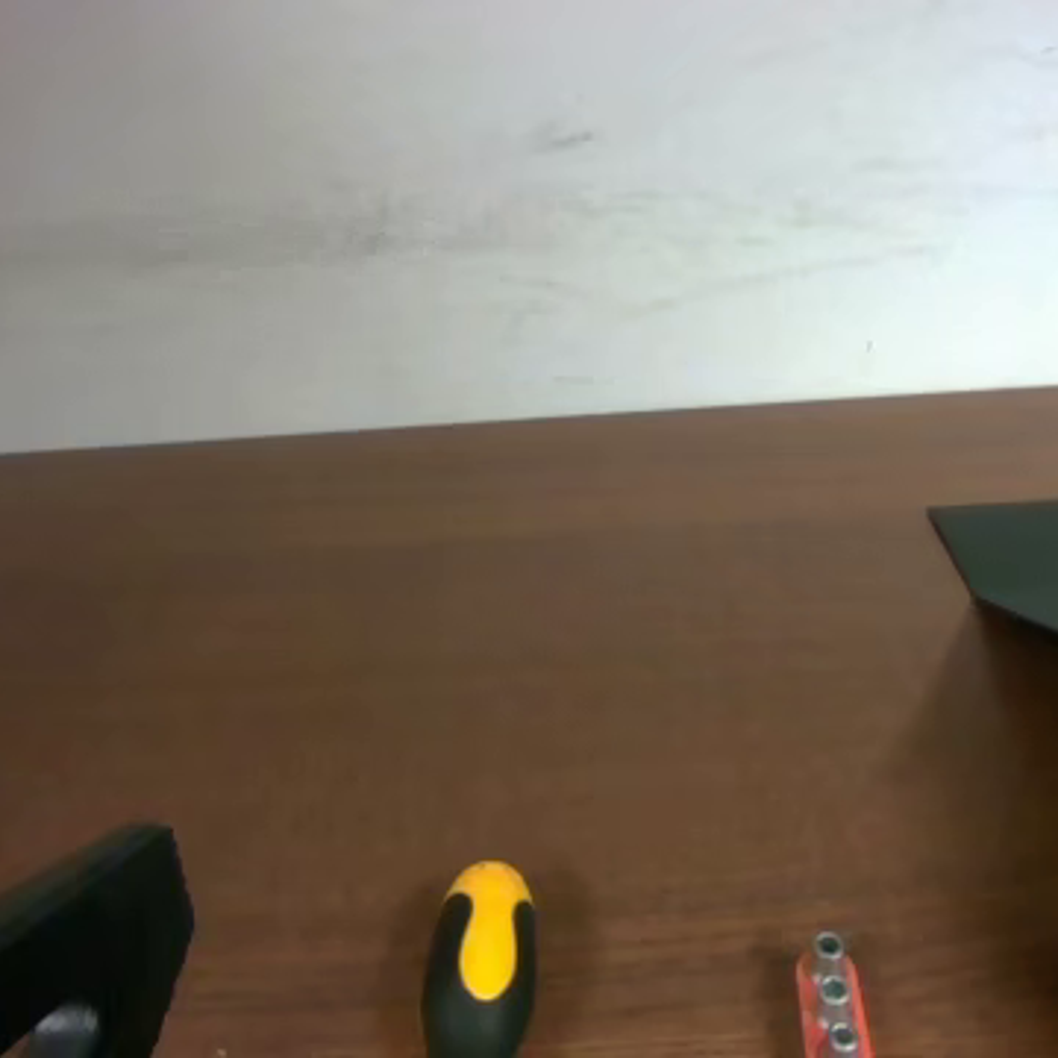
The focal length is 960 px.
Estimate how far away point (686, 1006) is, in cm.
26.4
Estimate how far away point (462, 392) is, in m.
0.609
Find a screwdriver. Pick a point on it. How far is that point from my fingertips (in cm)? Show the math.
Where the fingertips would meet: pixel (633, 869), depth ~ 9.5 cm
Screwdriver: pixel (480, 968), depth ~ 24.5 cm
Ahead = object depth - fingertip depth = 24.5 - 9.5 = 15.0 cm
Right of the fingertips ~ -4.1 cm
Down from the fingertips ~ 7.8 cm
Total distance = sqrt(ahead**2 + right**2 + down**2) = sqrt(15.0**2 + (-4.1)**2 + 7.8**2) = 17.4 cm
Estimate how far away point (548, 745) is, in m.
0.358
